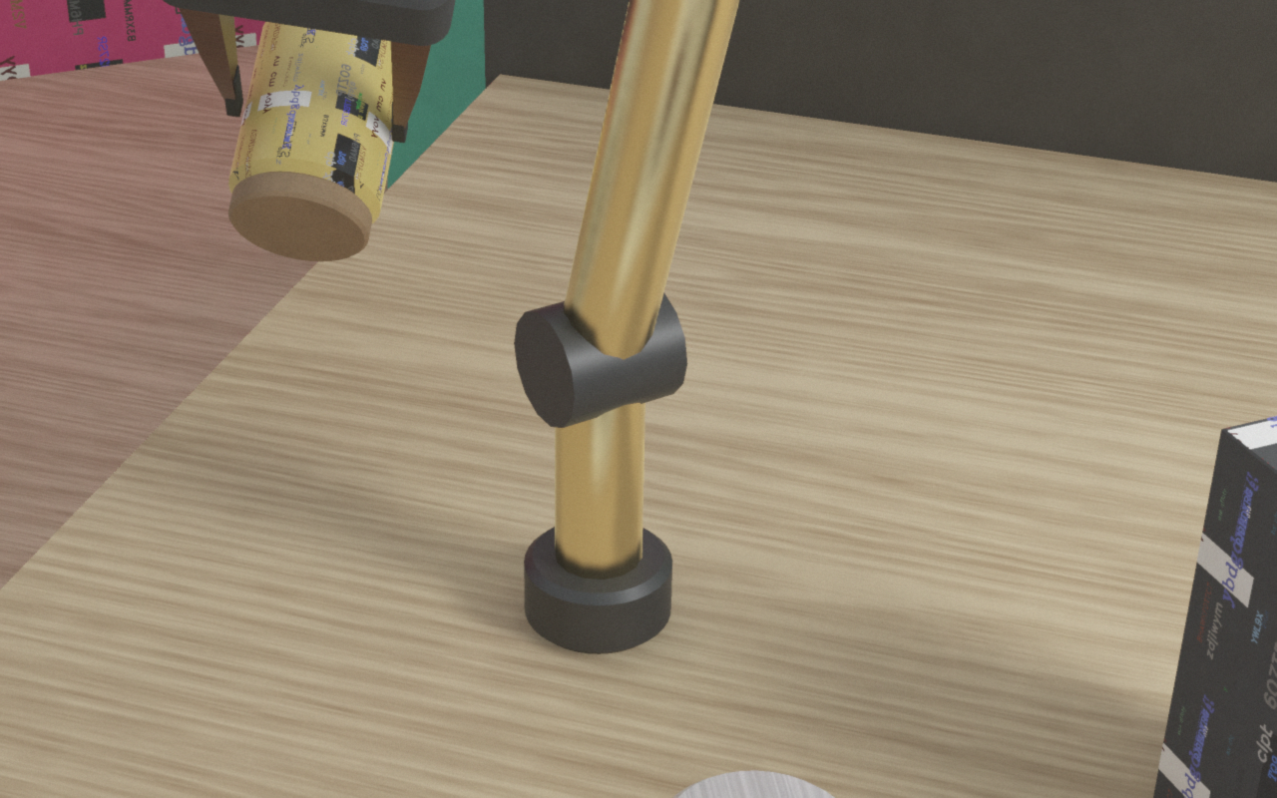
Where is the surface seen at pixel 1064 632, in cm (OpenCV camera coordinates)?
(20.2, 11.1, 101.8)

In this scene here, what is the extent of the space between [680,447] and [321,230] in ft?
0.738

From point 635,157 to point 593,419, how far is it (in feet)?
0.478

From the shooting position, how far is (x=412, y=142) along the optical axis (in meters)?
2.954

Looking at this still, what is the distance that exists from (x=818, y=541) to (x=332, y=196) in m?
0.311

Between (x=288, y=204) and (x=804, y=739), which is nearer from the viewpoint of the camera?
(x=804, y=739)

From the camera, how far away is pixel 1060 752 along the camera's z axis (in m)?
0.943

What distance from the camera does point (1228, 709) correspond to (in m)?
0.850

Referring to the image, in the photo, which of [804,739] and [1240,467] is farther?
[804,739]

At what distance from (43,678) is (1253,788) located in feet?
1.737

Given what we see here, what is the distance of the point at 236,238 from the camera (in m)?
2.927

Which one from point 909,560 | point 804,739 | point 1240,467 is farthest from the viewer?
point 909,560

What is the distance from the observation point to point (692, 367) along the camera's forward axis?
1.226 metres

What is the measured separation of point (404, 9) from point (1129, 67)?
0.621m

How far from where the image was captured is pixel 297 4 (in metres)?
1.017

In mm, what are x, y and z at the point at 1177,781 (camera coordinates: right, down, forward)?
(225, 159, 894)

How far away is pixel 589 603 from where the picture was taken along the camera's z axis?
3.211 feet

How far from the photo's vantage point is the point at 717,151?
148.2 centimetres

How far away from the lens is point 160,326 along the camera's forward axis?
2.714 m

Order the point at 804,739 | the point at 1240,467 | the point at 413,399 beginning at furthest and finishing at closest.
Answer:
the point at 413,399 > the point at 804,739 > the point at 1240,467

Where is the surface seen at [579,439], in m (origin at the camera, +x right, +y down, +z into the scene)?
(-0.026, 0.018, 0.952)

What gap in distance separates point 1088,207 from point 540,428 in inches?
17.79
